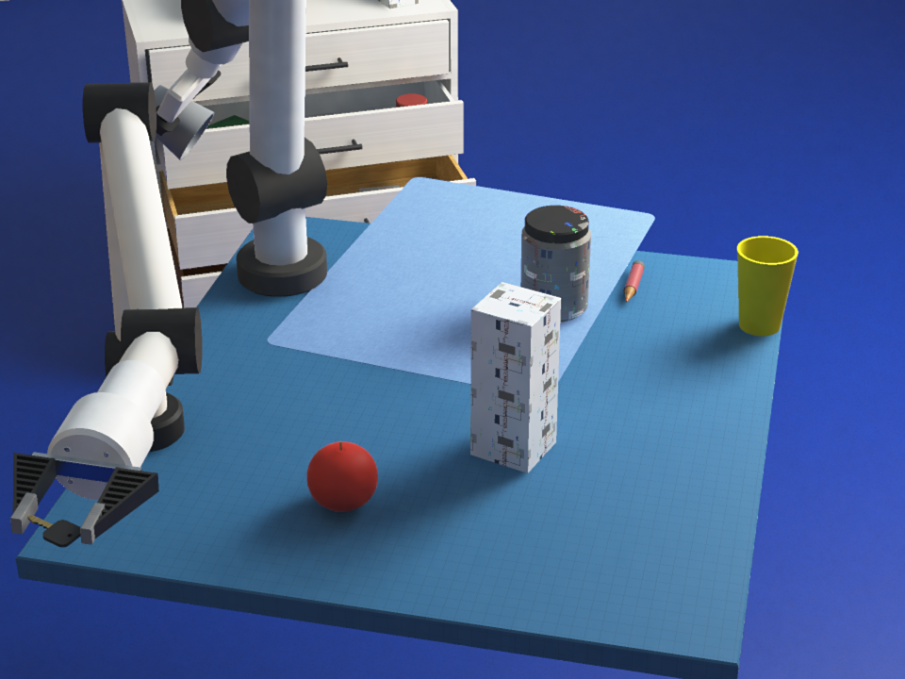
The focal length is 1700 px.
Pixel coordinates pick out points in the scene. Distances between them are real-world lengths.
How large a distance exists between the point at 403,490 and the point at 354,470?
89mm

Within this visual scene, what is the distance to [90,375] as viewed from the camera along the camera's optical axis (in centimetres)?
340.4

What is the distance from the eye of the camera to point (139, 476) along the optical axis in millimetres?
1401

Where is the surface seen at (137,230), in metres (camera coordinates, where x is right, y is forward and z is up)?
(-0.306, 1.646, 0.106)

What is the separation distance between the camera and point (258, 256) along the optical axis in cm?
220.6

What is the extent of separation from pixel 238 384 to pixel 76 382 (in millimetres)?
1451

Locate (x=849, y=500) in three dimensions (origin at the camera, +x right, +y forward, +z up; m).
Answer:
(0.711, 3.037, -0.288)

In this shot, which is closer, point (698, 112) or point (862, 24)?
point (698, 112)

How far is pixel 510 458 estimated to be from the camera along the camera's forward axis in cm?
186.3

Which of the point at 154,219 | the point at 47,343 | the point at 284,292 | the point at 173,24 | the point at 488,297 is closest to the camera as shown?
the point at 154,219

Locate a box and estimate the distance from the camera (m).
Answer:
(514, 376), 1.806 m

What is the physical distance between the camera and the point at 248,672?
2656mm

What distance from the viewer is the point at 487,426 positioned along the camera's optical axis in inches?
73.16

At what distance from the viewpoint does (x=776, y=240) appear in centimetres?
210.2

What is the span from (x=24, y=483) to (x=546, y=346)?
0.627 metres

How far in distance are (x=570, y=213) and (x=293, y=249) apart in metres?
0.363

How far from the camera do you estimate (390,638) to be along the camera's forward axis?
2.723m

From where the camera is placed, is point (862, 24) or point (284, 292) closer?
point (284, 292)

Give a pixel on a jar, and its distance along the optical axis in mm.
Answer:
(557,256), 2085 mm
